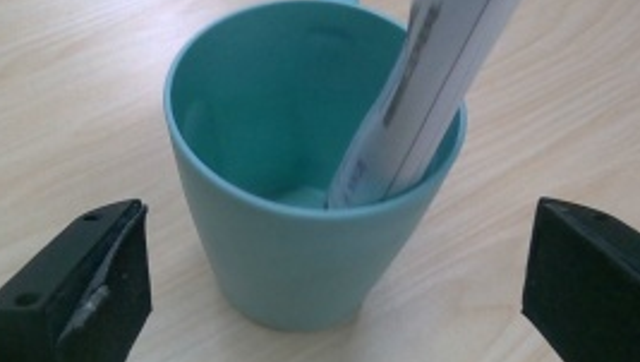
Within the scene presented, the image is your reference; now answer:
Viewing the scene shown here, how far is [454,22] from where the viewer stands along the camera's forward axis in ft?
0.337

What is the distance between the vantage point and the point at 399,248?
0.167 meters

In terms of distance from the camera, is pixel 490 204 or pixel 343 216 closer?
pixel 343 216

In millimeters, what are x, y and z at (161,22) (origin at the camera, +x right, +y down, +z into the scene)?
(-98, -97, 316)

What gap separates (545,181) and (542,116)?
4.9cm

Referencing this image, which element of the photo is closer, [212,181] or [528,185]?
[212,181]

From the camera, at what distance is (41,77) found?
27.7 centimetres

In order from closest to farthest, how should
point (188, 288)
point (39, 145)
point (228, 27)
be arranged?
point (228, 27) → point (188, 288) → point (39, 145)

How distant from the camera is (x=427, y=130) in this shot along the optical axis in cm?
12.3

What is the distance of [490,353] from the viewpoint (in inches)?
8.45

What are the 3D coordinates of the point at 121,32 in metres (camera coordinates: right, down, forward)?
(-0.120, -0.090, 0.307)

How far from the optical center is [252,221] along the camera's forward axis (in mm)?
132

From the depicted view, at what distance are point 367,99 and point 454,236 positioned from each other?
87mm

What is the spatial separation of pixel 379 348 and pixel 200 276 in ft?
0.264

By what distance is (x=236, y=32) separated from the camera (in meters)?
0.171

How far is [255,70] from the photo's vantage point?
18.6cm

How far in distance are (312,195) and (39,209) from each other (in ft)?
0.412

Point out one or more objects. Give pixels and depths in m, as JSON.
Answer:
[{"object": "white tube", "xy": [447, 53], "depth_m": 0.108}, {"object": "mug", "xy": [305, 185], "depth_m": 0.241}]
